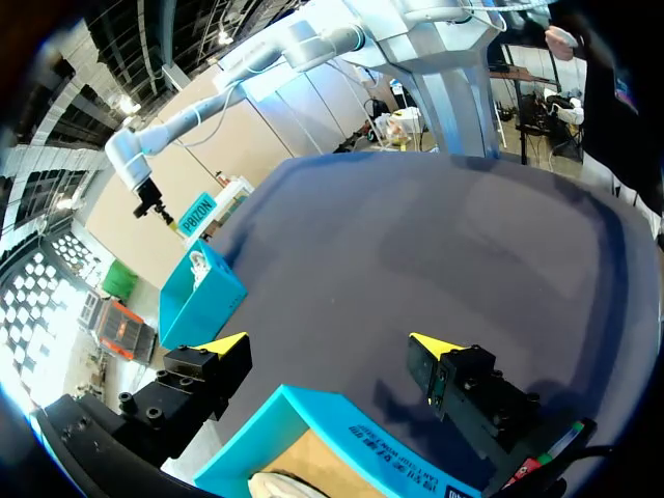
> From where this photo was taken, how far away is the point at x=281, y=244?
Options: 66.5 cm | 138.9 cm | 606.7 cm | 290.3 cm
66.5 cm
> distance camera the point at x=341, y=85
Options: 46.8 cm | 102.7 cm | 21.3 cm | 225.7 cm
225.7 cm
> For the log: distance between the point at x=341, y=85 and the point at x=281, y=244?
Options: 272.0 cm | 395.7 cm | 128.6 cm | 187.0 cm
272.0 cm
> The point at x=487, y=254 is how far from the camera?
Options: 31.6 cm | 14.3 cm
31.6 cm
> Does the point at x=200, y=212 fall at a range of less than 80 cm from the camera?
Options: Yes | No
No
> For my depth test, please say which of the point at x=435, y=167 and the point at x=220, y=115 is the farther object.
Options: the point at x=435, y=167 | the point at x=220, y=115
the point at x=220, y=115
